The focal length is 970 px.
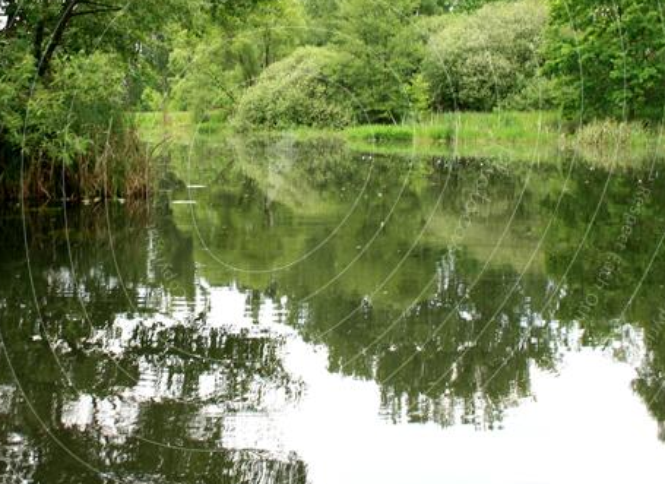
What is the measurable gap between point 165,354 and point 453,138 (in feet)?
84.8

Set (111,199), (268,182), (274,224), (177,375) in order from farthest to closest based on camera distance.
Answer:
(268,182) > (111,199) > (274,224) > (177,375)

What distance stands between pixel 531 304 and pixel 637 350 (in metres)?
1.75

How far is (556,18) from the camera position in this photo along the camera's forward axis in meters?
26.0

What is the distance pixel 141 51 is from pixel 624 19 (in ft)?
43.5

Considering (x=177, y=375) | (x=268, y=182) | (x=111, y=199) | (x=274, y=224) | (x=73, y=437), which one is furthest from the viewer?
(x=268, y=182)

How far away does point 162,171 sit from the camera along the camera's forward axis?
24723mm

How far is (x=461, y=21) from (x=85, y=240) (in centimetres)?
1378

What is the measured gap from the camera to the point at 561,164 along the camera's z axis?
27842 mm

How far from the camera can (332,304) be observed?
940 centimetres

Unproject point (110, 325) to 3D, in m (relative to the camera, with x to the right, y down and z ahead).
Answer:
(-1.93, 0.72, 8.37)

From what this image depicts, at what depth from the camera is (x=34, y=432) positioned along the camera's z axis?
5521mm

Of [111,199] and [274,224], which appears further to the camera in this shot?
[111,199]

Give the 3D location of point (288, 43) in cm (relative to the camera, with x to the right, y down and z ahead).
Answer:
(-117, -530, 2569)

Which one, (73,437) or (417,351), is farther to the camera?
(417,351)

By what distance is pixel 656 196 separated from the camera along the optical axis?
756 inches

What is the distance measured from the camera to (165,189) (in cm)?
2196

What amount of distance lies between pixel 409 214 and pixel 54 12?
287 inches

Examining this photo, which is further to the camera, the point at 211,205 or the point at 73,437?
the point at 211,205

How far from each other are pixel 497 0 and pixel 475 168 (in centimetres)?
455

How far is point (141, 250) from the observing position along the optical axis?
12.8 m

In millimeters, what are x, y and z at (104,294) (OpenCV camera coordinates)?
(-2312, 534, 9767)

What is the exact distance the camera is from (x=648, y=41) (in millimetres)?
24956
